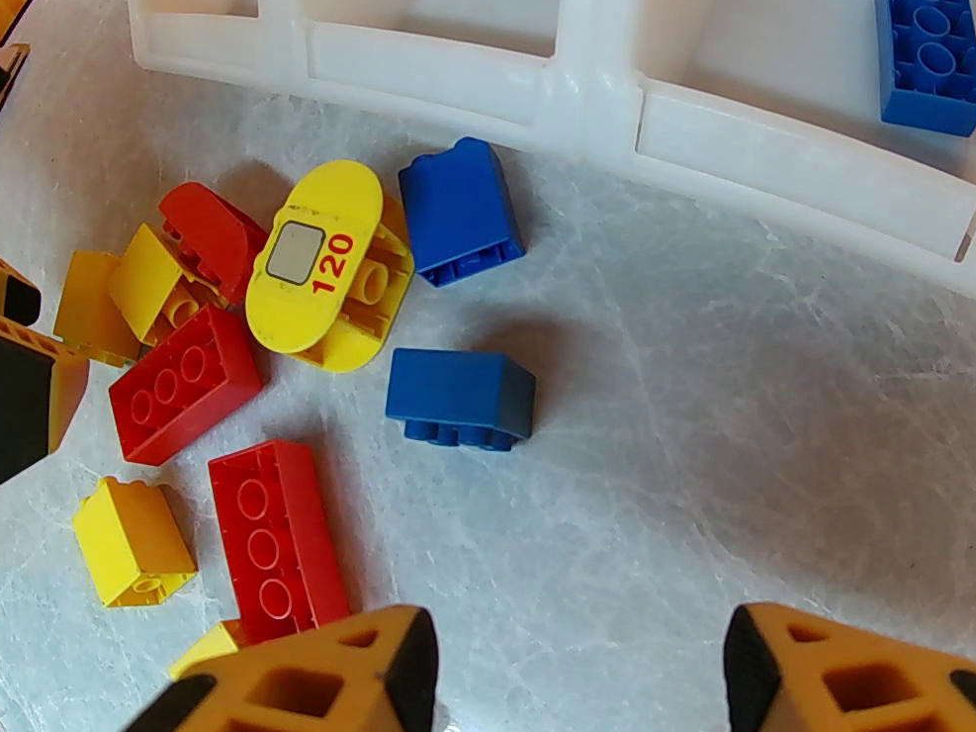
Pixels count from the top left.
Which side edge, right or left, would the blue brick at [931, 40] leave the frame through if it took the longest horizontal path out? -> Left
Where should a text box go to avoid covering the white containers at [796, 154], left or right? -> Left
